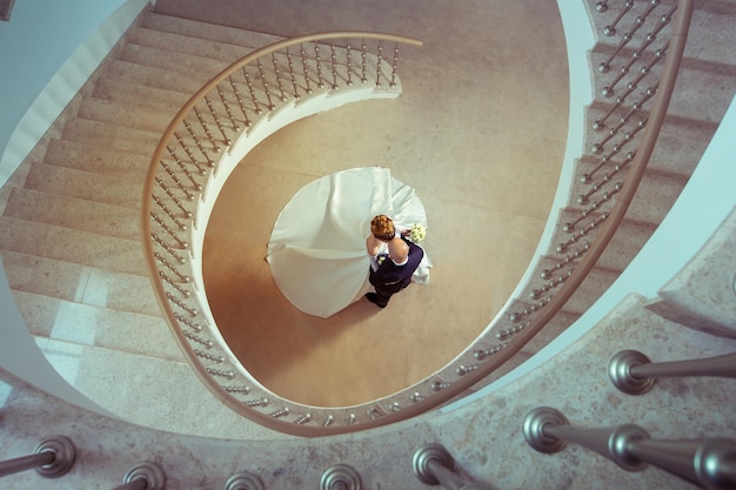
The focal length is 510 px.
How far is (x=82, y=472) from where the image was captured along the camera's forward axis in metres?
1.84

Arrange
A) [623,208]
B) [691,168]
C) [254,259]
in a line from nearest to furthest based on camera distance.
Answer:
[623,208]
[691,168]
[254,259]

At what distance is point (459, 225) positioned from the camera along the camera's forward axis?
6.11m

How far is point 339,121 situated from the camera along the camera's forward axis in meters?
6.41

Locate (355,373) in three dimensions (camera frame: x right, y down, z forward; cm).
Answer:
(-14, 140, 563)

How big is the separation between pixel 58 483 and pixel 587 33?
4.35 metres

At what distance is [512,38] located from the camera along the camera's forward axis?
673 cm

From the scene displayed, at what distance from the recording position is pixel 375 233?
452cm

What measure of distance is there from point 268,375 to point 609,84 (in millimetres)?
4244

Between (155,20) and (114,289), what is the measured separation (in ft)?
12.0

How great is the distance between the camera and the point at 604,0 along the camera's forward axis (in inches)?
152

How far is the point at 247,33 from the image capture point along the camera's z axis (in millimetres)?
6094

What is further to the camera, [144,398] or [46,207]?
[46,207]

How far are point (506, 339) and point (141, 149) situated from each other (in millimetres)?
3785

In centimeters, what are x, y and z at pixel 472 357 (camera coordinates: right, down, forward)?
(73, 79, 360)

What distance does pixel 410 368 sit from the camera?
5656mm

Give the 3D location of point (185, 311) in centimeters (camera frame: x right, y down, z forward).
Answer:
(-148, 54, 416)

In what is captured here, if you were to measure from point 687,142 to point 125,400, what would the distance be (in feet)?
14.4

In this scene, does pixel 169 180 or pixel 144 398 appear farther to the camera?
pixel 169 180

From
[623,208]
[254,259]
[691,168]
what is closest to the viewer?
[623,208]

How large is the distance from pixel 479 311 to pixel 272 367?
238 centimetres

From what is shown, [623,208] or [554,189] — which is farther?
[554,189]

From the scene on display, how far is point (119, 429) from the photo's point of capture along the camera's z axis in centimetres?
191
